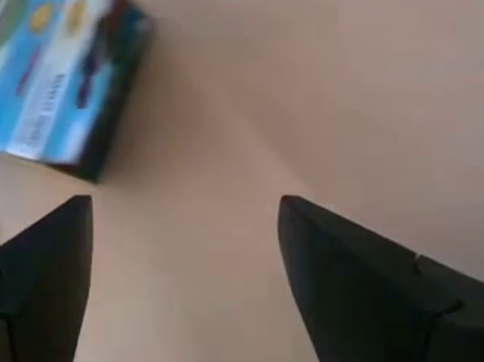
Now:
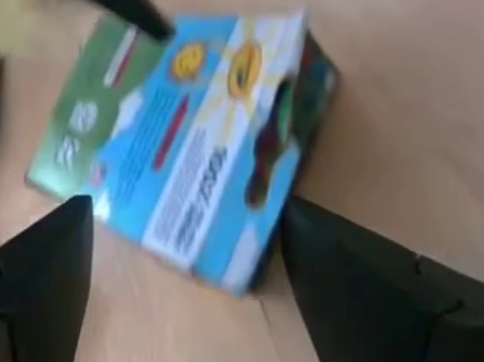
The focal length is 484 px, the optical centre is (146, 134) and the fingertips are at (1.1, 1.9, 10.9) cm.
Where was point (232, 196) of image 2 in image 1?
[67, 103]
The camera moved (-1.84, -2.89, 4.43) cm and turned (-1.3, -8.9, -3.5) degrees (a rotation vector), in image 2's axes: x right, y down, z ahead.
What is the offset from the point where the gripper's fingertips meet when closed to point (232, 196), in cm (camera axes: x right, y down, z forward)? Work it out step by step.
In image 1: (67, 103)
Lens distortion: small
Corrected for the turn = (67, 103) rotated by (1.3, 8.9, 3.5) degrees = (145, 90)
Disparity in y = 90 − 196 = -106 px
Pixels from centre = 90 − 134 = -44 px
Depth = (focal length × move down − pixels from centre × move ahead) ÷ disparity = (484 × (-2.89) − (-44) × 4.43) ÷ (-106) = (-1398.76 − (-194.92)) ÷ (-106) = -1203.84 ÷ (-106) = 11.4 cm
Right of the camera = (x − centre x) × depth ÷ focal length = (232 − 146) × 11.4 ÷ 484 = 2.0 cm
Down from the camera = (y − centre y) × depth ÷ focal length = (196 − 134) × 11.4 ÷ 484 = 1.5 cm
From the fingertips = (right, down, depth) − fingertips = (2.0, 1.5, 11.4) − (1.1, 1.9, 10.9) = (0.9, -0.4, 0.5) cm
Is that point where the fingertips would close? maybe
